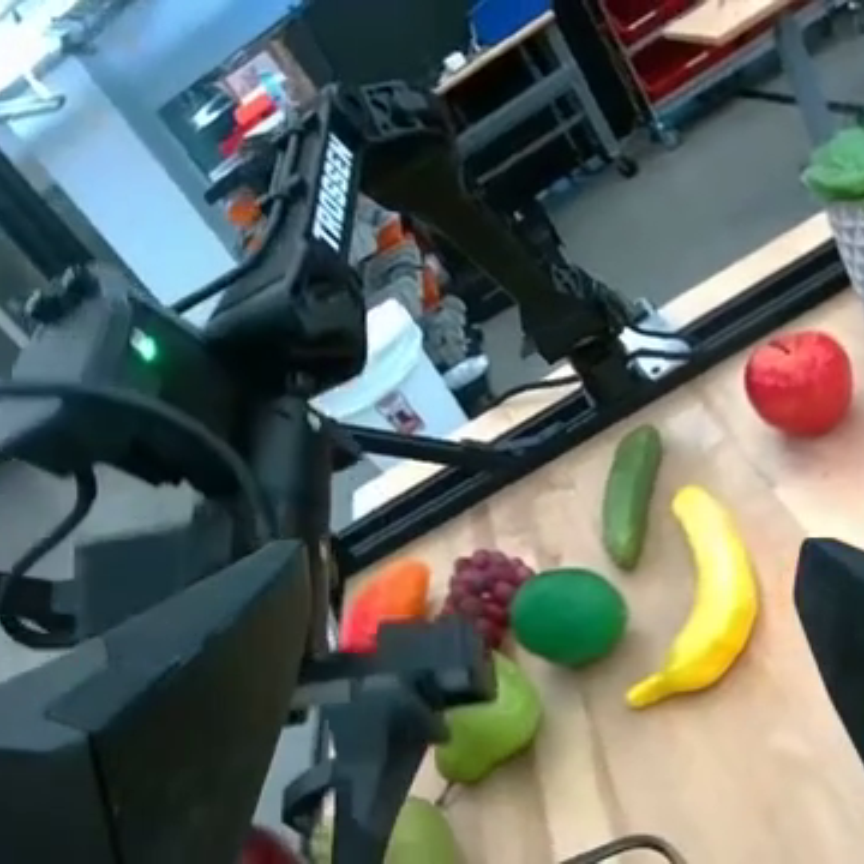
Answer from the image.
Question: i wonder if the apple at (x=800, y=363) is wider than 9.8 cm
True or false?
Answer: false

Question: Give me the direct distance from the banana at (x=716, y=634) to the apple at (x=800, y=363). Reply in plain English.
Answer: They're about 22.6 cm apart.

Question: camera to the banana distance pls
Reply in plain English.
Answer: It's about 48.6 cm away.

Question: Compute the depth of the apple at (x=800, y=363) in camera coordinates. Reply in plain English.
Answer: The depth is 58.5 cm.

